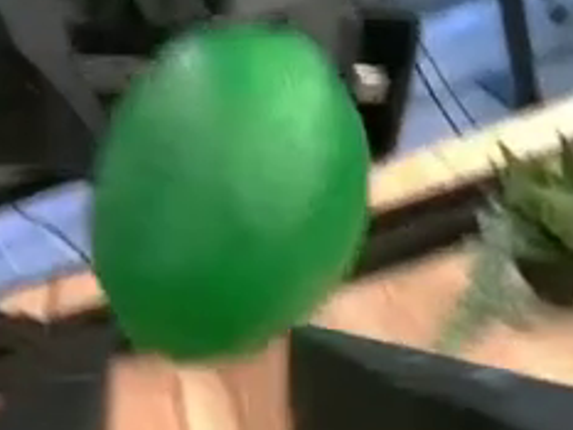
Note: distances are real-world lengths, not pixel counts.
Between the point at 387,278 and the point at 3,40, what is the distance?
0.459 m

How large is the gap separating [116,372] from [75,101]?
430 mm

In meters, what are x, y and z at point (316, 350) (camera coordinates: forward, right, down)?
(0.095, 0.003, 0.016)

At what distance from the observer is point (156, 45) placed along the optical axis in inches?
10.16

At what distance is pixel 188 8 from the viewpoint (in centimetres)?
25.6

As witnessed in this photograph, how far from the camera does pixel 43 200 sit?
988 mm

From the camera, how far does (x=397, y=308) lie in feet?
2.035

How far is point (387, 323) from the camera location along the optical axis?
60.5cm

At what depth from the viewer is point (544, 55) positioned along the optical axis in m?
3.156

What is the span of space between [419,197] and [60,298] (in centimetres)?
34.7

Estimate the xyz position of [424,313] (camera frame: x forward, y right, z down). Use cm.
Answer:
(60.6, 9.5, 7.1)

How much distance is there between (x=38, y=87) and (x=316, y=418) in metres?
0.183

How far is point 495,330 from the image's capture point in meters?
0.573

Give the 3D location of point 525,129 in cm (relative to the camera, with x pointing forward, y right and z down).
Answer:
(80.1, 21.5, -8.0)

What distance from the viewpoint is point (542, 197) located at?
52.7 cm

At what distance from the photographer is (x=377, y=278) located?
0.659 m
